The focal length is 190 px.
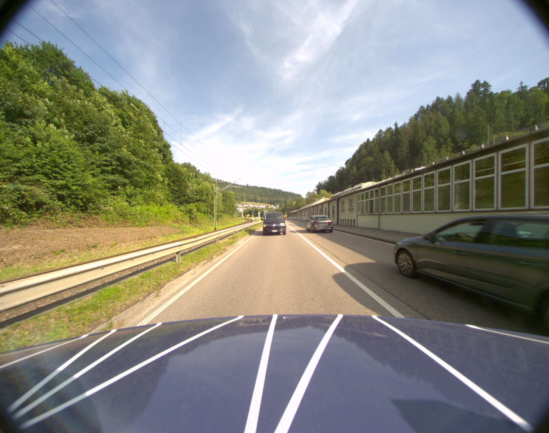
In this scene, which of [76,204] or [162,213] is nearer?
[76,204]

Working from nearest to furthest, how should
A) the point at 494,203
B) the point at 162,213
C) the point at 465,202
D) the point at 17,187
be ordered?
1. the point at 494,203
2. the point at 465,202
3. the point at 17,187
4. the point at 162,213

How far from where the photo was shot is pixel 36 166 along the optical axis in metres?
11.8

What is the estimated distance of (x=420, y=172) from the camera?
12081 millimetres

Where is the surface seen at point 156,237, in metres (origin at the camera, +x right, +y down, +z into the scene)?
(-11.02, 1.79, 17.90)

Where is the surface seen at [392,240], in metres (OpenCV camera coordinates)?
(6.28, 1.17, 10.39)

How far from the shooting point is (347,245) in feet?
31.6

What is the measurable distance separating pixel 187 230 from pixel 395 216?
940 inches

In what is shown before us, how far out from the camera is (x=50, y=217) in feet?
41.1

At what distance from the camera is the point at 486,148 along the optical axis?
26.4 feet

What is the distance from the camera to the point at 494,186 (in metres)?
7.89

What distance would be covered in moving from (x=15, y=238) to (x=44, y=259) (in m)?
2.24

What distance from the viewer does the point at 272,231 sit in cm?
1510

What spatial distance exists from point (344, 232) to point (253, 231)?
8753 mm

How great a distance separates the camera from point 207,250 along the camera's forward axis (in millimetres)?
8605

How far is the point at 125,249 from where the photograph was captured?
1309 cm

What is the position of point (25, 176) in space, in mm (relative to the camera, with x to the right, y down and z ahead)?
(-15330, -2586, 11796)

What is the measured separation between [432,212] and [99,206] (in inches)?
957

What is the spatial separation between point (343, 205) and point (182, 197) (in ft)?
111

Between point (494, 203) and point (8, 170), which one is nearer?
point (494, 203)

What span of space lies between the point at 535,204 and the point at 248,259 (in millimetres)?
10425

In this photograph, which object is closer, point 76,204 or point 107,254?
point 107,254

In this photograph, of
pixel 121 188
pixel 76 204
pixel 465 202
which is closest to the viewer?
pixel 465 202
